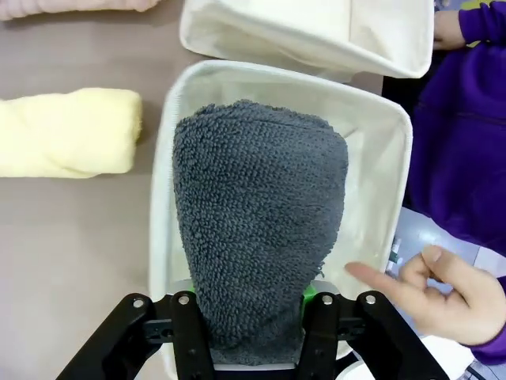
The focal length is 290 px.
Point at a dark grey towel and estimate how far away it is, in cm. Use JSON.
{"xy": [261, 169], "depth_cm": 9.6}
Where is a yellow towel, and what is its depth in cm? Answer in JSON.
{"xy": [80, 134], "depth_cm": 19.7}
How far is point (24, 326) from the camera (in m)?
0.271
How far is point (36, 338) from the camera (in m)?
0.281
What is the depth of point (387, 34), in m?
0.260
